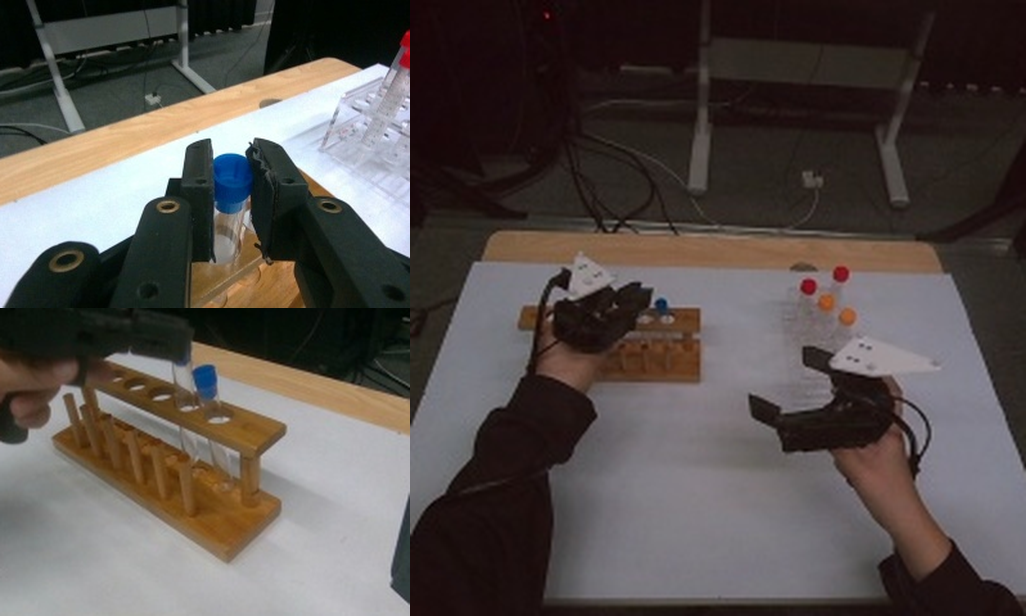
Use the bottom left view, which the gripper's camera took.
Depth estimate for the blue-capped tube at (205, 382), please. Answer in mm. About 282 mm.
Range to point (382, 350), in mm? About 1870 mm from the camera.
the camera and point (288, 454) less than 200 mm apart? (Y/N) N
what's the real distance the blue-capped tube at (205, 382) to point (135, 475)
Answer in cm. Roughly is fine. The distance is about 11 cm.
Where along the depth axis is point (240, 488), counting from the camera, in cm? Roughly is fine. That's 32 cm.
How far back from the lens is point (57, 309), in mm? 218 mm from the camera.
